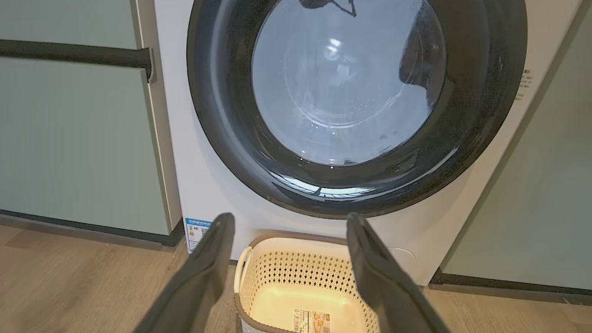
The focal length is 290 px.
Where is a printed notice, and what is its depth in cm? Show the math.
Position in the image: (309, 321)
Opposite edges: (293, 320), (330, 324)
Apparent size = sqrt((330 - 293)^2 + (324 - 320)^2) = 37 px
Actual size: about 7.9 cm
Distance = focal length * actual size / apparent size = 290 * 7.9 / 37 = 61.9 cm
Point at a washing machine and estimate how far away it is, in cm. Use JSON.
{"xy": [351, 81], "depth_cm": 46.1}
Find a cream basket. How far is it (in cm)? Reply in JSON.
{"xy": [294, 271], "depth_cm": 68.3}
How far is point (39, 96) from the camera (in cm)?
52.3
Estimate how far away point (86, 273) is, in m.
0.703
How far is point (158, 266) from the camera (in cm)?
73.8
